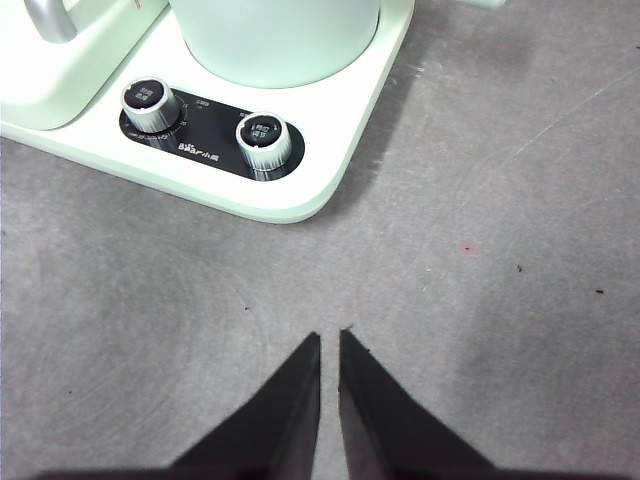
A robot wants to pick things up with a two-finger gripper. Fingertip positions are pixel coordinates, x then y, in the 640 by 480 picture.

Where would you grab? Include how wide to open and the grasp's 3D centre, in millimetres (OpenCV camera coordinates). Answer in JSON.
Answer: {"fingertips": [[224, 155], [305, 137]], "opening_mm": 55, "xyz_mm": [-42, -61, 299]}

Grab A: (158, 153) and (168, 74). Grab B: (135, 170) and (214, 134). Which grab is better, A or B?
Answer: A

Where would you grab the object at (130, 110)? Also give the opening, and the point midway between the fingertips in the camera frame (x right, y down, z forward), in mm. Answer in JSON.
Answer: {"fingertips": [[116, 129], [192, 96]], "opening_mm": 56, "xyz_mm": [-120, -87, 314]}

